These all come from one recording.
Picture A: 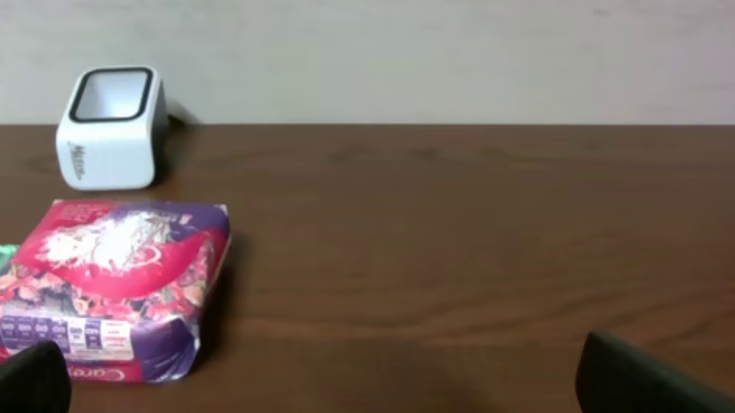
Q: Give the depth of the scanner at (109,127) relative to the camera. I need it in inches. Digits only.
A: 17
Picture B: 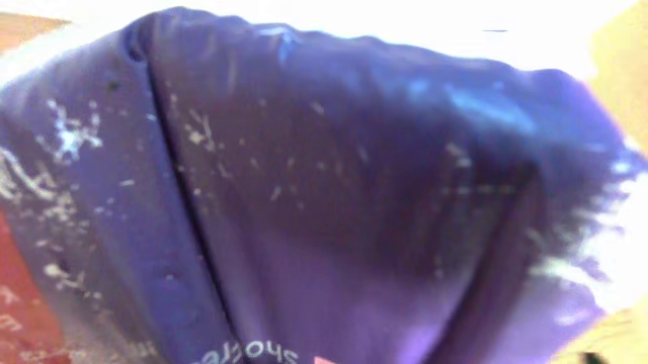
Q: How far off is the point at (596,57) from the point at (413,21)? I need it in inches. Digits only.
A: 18
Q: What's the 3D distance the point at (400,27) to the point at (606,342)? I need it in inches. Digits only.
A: 28
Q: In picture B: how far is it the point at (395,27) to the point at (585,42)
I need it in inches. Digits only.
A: 19
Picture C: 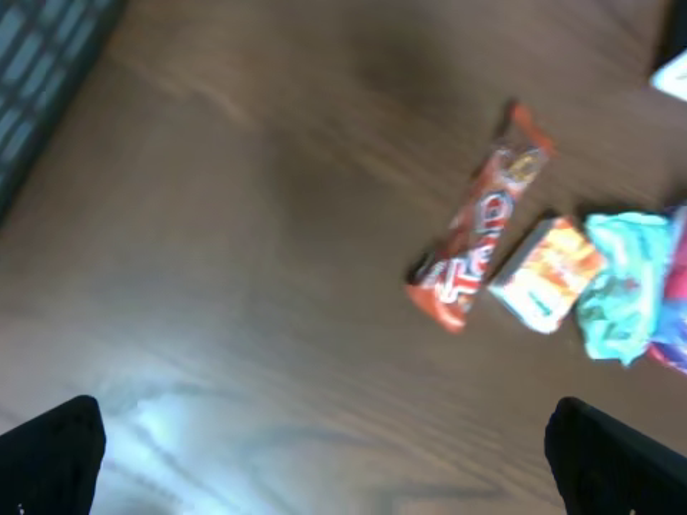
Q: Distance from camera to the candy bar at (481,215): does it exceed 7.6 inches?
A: Yes
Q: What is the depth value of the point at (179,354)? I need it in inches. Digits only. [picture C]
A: 13
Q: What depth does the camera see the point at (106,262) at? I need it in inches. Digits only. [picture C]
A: 12
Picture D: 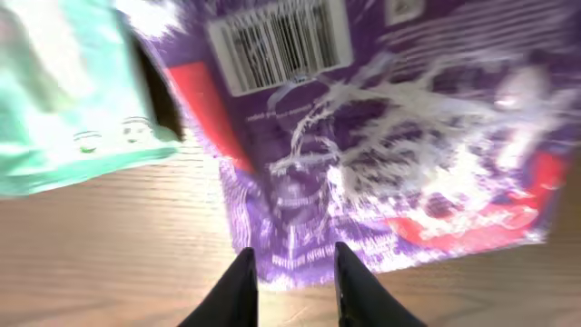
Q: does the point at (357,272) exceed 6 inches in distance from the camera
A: No
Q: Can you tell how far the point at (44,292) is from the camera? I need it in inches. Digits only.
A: 8
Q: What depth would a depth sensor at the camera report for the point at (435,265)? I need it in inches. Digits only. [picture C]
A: 13
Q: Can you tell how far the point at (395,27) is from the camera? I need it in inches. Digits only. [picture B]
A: 22
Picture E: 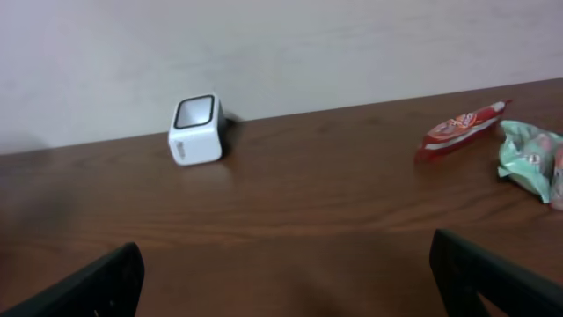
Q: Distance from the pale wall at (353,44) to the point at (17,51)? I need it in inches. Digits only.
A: 27
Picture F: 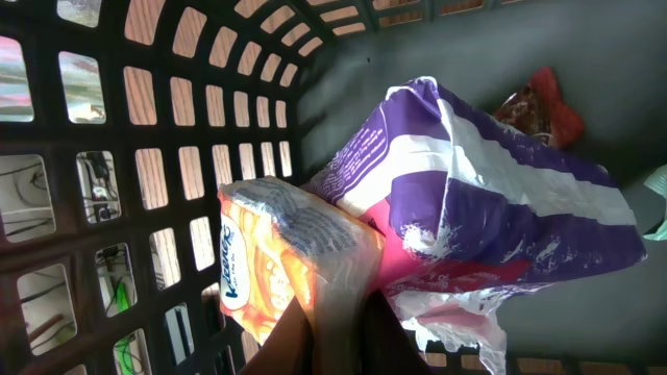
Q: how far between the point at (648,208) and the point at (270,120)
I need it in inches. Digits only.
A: 10
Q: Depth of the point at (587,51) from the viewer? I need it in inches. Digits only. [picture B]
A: 28
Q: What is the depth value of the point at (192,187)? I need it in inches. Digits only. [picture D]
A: 6
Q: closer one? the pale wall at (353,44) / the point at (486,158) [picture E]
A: point at (486,158)
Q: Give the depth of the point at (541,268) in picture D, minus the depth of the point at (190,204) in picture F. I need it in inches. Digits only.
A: 2
